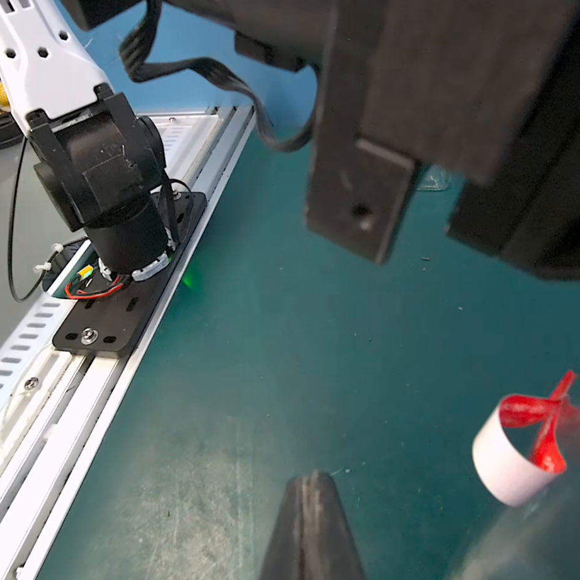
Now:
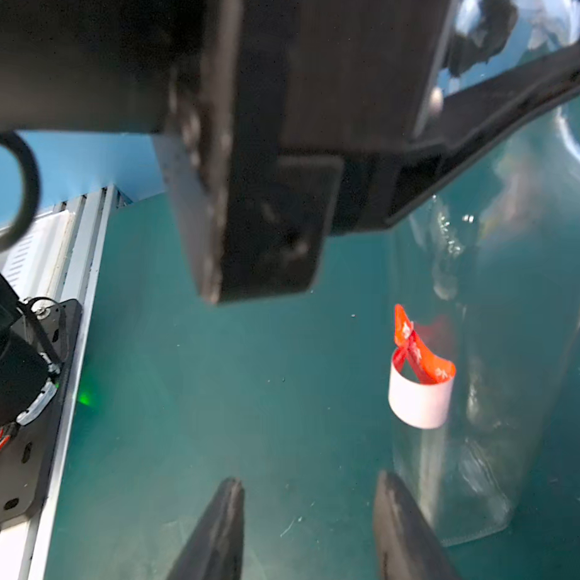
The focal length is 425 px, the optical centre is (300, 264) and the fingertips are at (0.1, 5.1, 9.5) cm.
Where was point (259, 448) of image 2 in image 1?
[326, 391]
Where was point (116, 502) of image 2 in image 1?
[189, 377]
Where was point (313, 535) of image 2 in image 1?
[355, 492]
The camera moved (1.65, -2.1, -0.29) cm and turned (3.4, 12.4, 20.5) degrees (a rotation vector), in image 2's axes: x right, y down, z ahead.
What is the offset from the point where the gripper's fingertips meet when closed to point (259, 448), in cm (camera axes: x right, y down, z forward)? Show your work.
Same point in image 1: (326, 391)
Lens distortion: small, but non-square pixels can throw off triangulation
Estimated depth ≈ 30.2 cm
Right of the camera ≈ -2.9 cm
Down from the camera ≈ 12.2 cm
From the fingertips = (right, down, depth) − fingertips = (-2.9, 12.2, 30.2) − (0.1, 5.1, 9.5) = (-3.0, 7.1, 20.7) cm
Would closing now pinch that exact spot? no
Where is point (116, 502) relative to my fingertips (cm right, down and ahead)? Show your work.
Same point in image 1: (189, 377)
Lens distortion: small, but non-square pixels can throw off triangulation
Estimated depth ≈ 30.0 cm
Right of the camera ≈ -13.1 cm
Down from the camera ≈ 15.7 cm
From the fingertips = (right, down, depth) − fingertips = (-13.1, 15.7, 30.0) − (0.1, 5.1, 9.5) = (-13.2, 10.6, 20.5) cm
Would closing now pinch that exact spot? no
